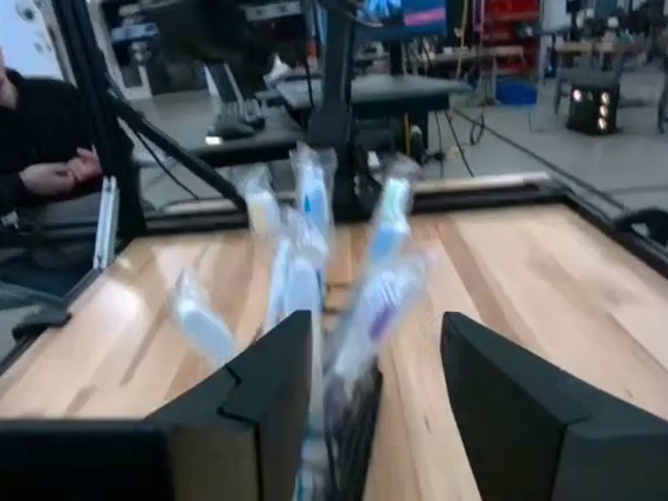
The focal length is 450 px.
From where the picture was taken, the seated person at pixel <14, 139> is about 54.3 inches away.
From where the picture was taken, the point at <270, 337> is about 3.5 inches away.
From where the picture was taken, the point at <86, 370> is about 17.8 inches away.
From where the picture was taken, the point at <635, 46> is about 183.0 inches away.
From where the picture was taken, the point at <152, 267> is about 26.0 inches away.
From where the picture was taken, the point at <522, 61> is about 211.1 inches away.
